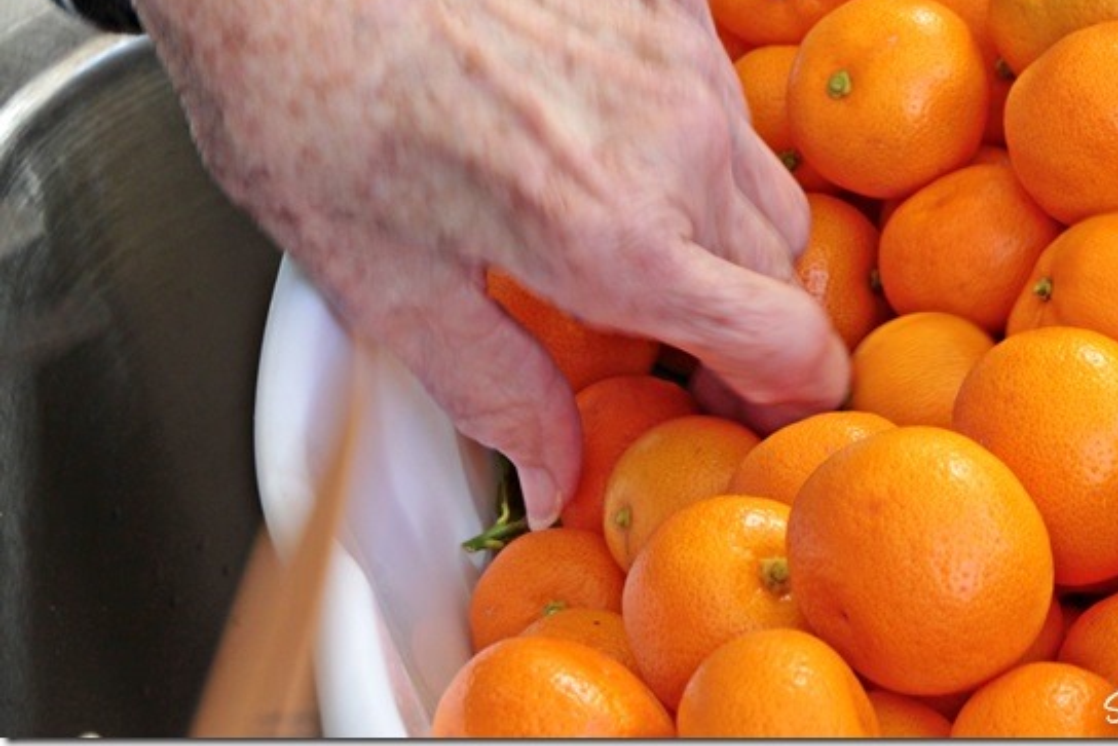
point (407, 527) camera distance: 23 in
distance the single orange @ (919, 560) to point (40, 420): 11 in
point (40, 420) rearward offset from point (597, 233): 6 in
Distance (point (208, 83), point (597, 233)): 3 in
